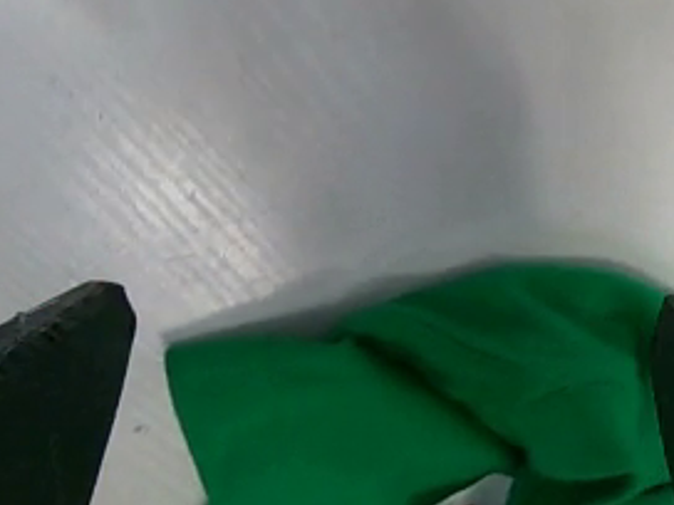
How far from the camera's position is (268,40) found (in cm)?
18.0

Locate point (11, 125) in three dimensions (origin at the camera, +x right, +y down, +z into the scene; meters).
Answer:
(-0.059, -0.024, 0.183)

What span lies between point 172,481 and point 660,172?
5.47 inches

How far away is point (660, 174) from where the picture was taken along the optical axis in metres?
0.213

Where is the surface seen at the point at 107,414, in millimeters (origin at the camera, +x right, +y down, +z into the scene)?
(-34, 24, 151)

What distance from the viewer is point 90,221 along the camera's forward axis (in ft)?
0.652

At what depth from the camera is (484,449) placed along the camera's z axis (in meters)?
0.237

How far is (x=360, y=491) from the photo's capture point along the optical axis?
239 millimetres

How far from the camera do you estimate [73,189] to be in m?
0.194

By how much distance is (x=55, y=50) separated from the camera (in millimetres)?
176

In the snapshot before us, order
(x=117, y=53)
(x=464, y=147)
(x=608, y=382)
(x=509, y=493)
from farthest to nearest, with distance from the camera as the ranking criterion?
(x=509, y=493) > (x=608, y=382) > (x=464, y=147) > (x=117, y=53)

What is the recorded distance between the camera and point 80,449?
138 mm

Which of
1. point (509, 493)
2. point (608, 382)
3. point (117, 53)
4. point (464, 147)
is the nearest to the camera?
point (117, 53)

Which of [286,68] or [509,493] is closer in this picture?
[286,68]

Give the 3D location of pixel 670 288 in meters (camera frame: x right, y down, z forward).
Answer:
(0.082, 0.009, 0.235)

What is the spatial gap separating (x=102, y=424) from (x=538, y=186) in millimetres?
107

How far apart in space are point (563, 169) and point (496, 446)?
2.83 inches

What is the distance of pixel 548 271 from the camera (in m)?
0.223

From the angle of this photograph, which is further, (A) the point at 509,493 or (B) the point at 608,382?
(A) the point at 509,493

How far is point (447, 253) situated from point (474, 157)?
0.083 ft

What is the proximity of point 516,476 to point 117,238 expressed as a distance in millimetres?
115

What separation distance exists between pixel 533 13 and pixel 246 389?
101 millimetres
